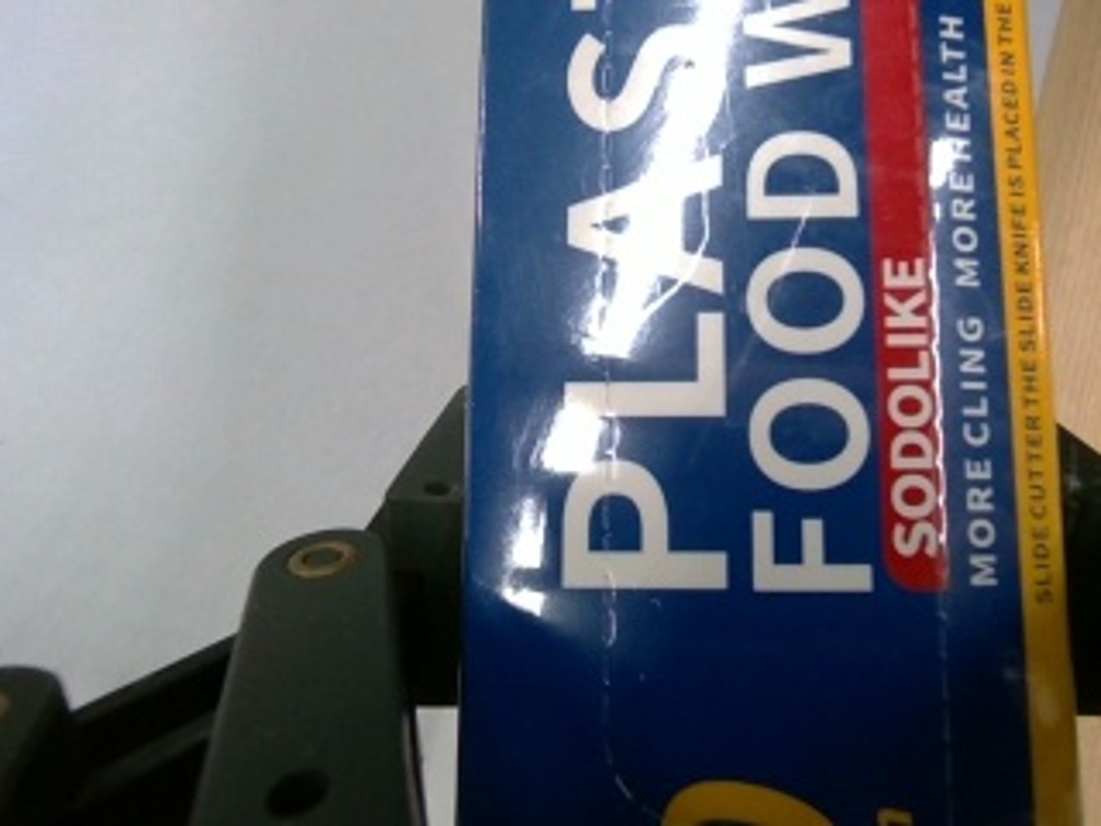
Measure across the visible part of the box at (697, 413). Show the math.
Physical span ≈ 5.8 cm
Edges: (473, 413), (1051, 413)
Apparent span = 1051 - 473 = 578 px
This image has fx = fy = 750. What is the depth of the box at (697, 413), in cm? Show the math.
Depth = focal length × physical span / apparent span = 750 × 5.8 / 578 = 7.5 cm
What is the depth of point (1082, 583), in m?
0.076
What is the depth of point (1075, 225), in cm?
22.1
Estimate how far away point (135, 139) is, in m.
0.184
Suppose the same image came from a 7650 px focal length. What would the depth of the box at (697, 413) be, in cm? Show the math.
Depth = focal length × physical span / apparent span = 7650 × 5.8 / 578 = 76.8 cm
